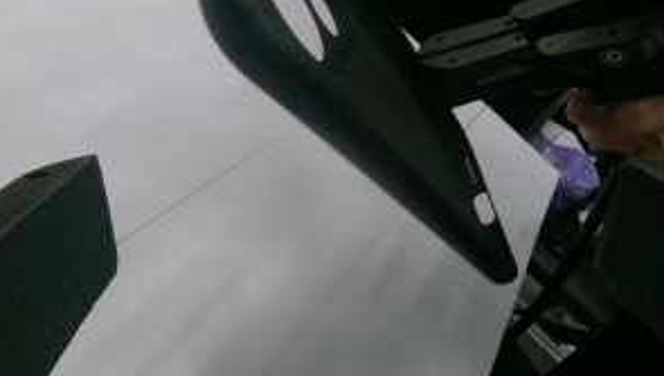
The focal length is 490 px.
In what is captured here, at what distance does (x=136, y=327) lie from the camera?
20.6cm

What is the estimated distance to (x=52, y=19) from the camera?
0.285m

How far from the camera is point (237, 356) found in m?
0.222

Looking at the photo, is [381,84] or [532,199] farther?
[532,199]

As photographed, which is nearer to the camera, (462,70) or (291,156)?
(462,70)

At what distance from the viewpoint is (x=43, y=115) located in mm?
244

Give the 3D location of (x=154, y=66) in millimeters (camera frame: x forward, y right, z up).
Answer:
(305, -110, 75)

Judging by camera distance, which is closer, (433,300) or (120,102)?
(120,102)

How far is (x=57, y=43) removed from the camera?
10.89 inches

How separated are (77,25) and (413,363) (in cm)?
27.8

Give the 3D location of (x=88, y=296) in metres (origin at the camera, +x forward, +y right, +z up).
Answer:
(0.078, -0.040, -0.018)

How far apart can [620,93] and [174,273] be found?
203mm

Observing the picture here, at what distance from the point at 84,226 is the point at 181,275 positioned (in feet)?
0.529

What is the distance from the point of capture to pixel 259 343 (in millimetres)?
231

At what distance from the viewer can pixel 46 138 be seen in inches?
9.35

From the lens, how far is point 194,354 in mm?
212

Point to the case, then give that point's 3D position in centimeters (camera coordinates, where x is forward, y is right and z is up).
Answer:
[377,113], at (13.0, 1.2, 1.9)

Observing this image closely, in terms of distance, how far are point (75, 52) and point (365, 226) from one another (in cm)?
20.1
